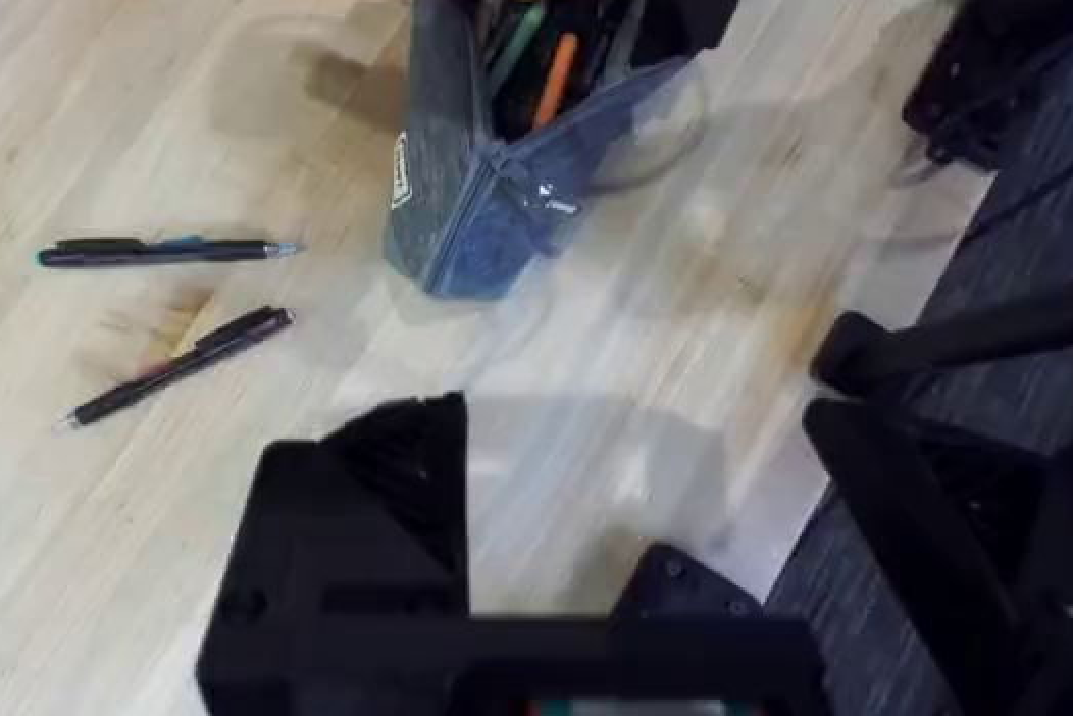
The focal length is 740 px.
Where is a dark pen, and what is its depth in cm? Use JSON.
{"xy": [260, 325], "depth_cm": 41.9}
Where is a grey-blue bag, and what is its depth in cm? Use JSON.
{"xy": [486, 192], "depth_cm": 35.1}
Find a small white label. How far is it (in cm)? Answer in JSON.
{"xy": [400, 145], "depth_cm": 39.9}
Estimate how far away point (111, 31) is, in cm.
44.7
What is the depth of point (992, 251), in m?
1.283
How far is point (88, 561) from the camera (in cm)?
40.7
